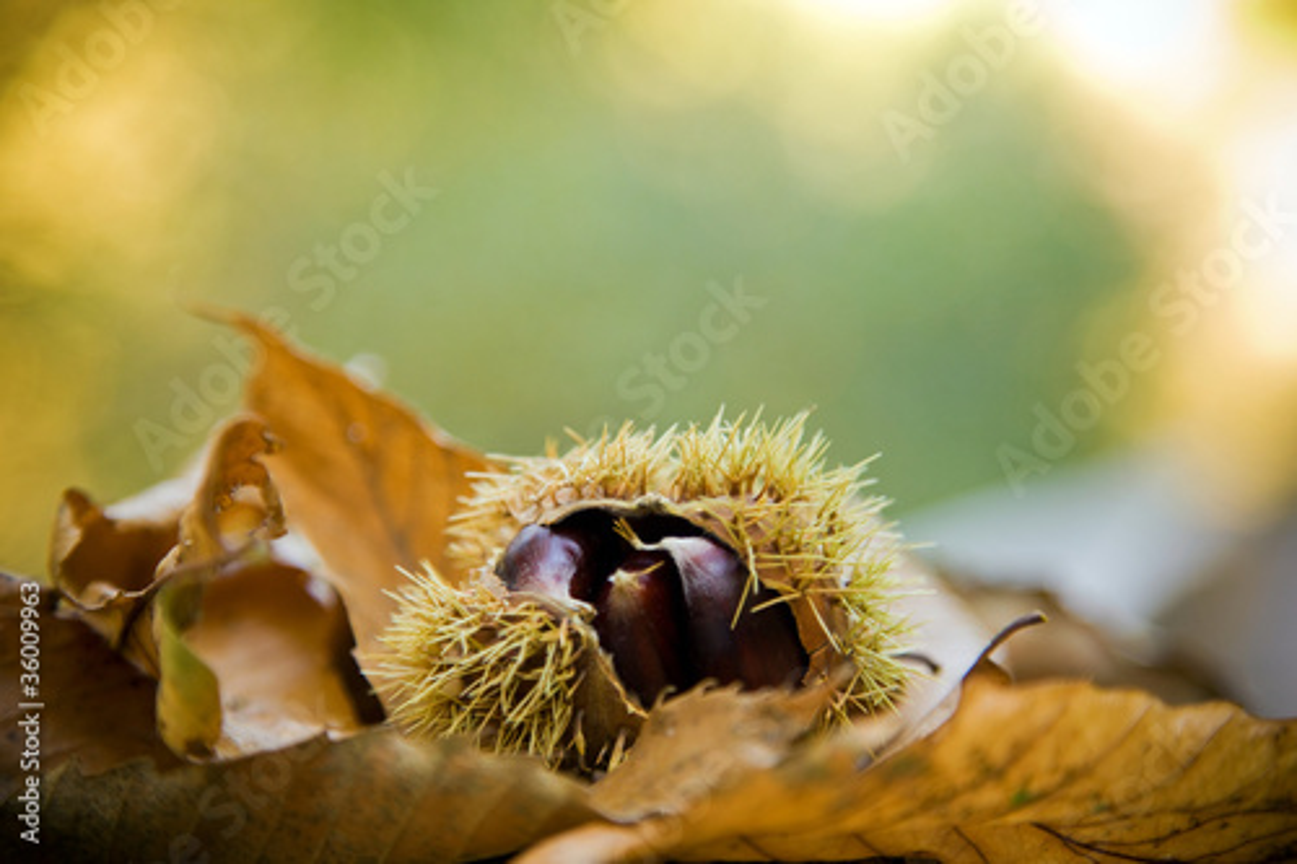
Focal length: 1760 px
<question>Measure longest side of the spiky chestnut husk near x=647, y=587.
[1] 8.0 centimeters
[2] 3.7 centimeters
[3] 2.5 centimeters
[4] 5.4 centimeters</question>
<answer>1</answer>
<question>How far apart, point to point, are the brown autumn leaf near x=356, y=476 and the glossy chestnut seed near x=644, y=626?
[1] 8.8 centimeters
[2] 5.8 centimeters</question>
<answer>1</answer>
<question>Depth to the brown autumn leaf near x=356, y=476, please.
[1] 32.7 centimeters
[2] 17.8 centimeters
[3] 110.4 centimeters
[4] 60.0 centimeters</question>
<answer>1</answer>
